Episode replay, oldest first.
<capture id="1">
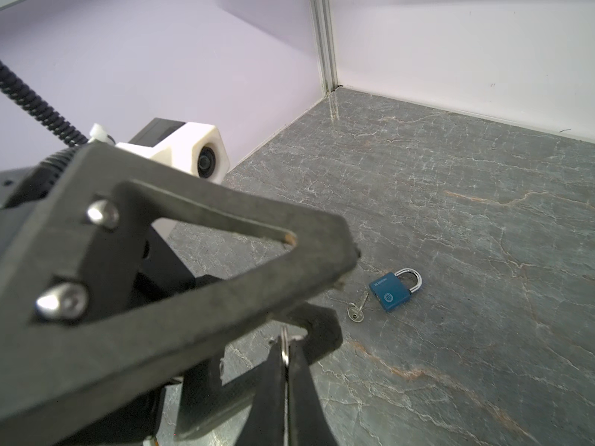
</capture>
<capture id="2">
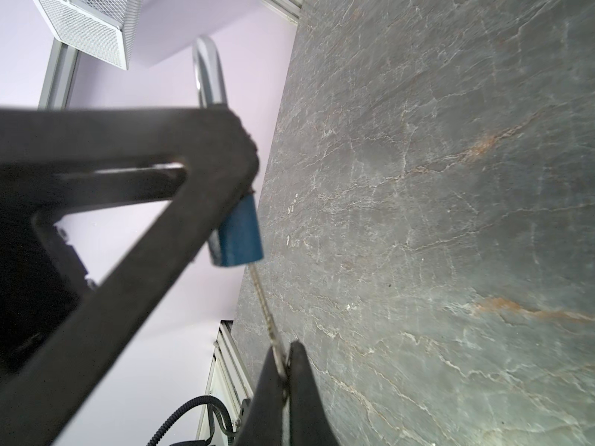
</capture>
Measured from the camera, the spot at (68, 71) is 39.8 centimetres away.
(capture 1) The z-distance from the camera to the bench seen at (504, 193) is 38.8 centimetres.
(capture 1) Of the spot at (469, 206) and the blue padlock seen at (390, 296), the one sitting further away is the spot at (469, 206).
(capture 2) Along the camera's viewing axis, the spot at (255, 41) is 56.0 centimetres out.
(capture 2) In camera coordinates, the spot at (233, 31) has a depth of 53.7 centimetres.
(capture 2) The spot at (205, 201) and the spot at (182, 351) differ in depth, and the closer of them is the spot at (205, 201).
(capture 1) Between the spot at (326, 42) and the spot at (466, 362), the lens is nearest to the spot at (466, 362).
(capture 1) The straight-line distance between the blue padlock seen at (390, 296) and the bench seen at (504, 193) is 23.8 centimetres.
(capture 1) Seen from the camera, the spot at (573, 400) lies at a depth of 24.7 centimetres.
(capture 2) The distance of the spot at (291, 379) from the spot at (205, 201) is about 5.4 centimetres.
